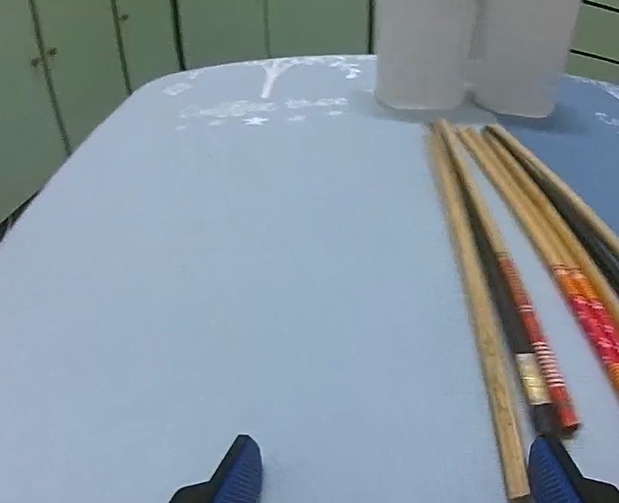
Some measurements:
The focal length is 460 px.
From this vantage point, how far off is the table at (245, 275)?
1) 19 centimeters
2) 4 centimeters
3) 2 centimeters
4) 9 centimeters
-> 1
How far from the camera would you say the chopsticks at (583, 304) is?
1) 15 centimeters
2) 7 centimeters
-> 1
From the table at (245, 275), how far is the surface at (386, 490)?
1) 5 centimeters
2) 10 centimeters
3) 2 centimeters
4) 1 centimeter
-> 2
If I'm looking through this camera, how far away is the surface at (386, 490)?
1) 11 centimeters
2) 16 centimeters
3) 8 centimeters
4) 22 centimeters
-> 1
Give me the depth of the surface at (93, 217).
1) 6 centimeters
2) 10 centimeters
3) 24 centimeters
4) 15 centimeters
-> 3
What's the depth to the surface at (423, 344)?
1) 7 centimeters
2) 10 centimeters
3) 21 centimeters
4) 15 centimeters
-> 4
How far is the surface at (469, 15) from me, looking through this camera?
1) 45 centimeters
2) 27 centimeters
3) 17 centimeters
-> 2
